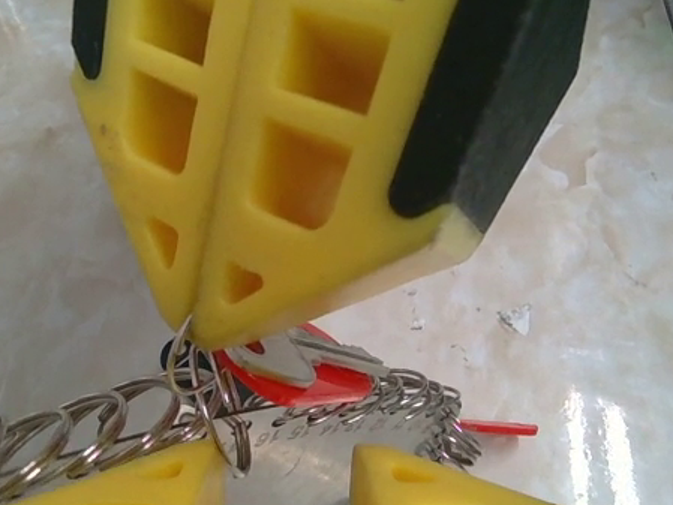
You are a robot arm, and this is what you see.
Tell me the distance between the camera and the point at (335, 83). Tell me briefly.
It's roughly 6.4 centimetres from the lens.

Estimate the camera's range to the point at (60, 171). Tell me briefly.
Close to 30.8 centimetres.

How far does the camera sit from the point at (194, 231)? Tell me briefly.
About 6.9 centimetres.

